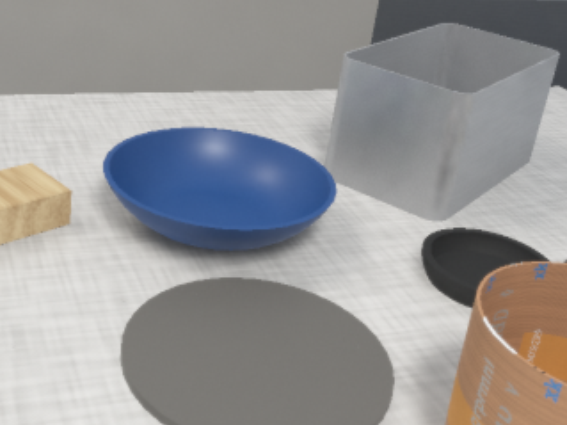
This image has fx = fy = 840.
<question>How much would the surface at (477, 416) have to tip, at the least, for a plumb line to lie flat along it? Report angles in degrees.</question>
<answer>1°.</answer>
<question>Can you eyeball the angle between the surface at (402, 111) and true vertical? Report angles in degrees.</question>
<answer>0°.</answer>
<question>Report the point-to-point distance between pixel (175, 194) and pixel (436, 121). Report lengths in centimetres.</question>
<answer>14.0 cm.</answer>
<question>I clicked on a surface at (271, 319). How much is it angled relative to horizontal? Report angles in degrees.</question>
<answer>0°.</answer>
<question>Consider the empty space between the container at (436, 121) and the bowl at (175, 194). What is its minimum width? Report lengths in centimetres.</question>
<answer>3.5 cm.</answer>
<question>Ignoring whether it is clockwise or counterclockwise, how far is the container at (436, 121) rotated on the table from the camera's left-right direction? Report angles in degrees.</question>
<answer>55°.</answer>
